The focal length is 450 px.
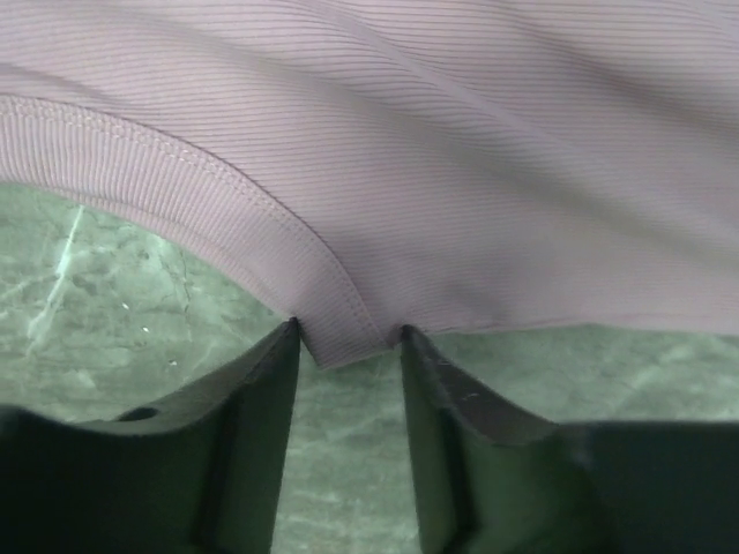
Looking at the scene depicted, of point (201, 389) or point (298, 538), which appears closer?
point (201, 389)

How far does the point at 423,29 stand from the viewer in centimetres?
11.3

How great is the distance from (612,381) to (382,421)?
3.58 inches

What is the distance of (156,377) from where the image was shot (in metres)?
0.17

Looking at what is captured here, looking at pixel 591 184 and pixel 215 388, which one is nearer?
pixel 215 388

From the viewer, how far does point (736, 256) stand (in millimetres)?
142

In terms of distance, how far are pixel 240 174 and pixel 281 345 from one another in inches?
2.00

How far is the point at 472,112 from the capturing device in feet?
0.40

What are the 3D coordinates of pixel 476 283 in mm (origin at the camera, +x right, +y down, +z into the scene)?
(35, 1, 148)

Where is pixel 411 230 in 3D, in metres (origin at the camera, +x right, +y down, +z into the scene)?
(0.013, -0.015, 0.138)

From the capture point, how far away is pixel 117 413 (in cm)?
17.4

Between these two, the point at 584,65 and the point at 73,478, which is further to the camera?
the point at 584,65

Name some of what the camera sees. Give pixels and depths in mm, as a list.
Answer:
- green marbled desk (104, 312): 154 mm

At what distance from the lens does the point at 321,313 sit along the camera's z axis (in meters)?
0.15

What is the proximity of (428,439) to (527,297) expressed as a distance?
0.292 feet

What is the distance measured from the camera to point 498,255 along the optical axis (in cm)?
14.3

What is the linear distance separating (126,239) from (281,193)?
0.174 feet

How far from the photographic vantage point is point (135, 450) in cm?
4.6
